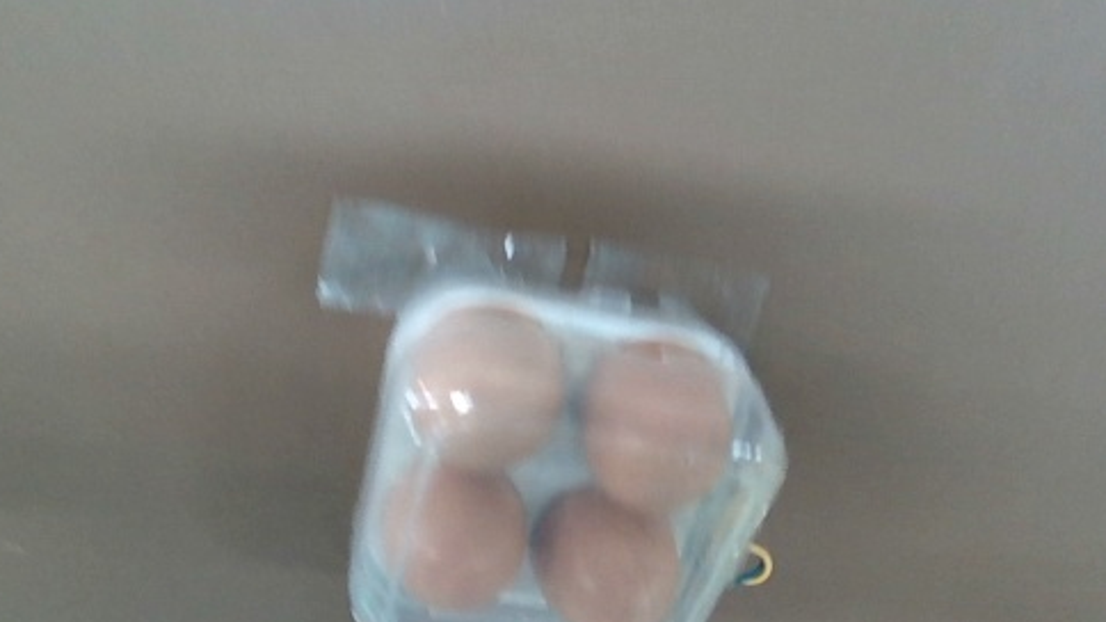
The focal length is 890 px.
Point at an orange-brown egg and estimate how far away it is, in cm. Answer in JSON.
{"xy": [656, 412], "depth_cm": 23.7}
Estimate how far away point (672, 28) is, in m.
0.232
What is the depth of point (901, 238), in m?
0.263
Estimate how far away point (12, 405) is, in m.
0.265
